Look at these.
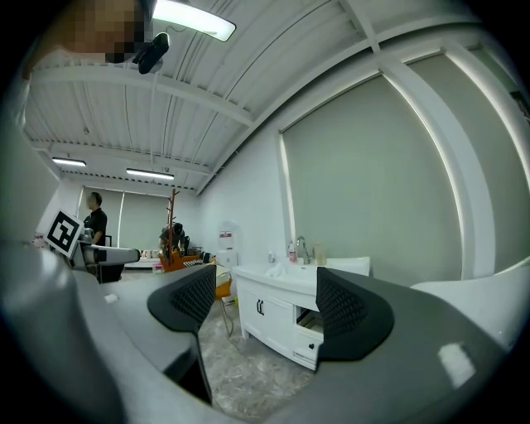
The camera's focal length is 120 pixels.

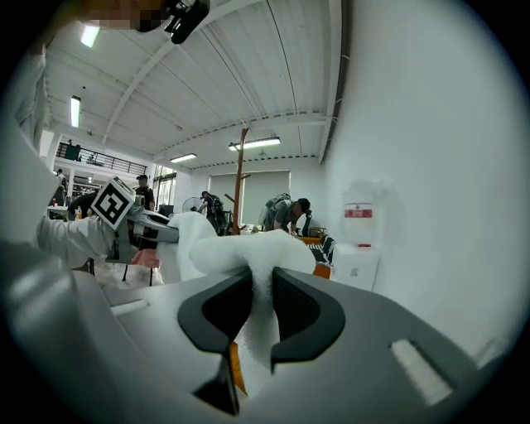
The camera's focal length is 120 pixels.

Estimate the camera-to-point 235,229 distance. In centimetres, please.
83cm.
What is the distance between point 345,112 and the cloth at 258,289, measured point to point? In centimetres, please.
That's roughly 205cm.
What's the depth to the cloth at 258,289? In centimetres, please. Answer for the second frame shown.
Close to 9cm.
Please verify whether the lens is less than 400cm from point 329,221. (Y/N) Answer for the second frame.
Y
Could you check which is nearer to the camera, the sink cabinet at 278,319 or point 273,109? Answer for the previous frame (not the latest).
Should be the sink cabinet at 278,319.
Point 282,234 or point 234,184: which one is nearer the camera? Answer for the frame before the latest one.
Point 282,234 is nearer.
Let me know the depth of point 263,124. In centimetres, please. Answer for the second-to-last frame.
Point 263,124 sits about 184cm away.
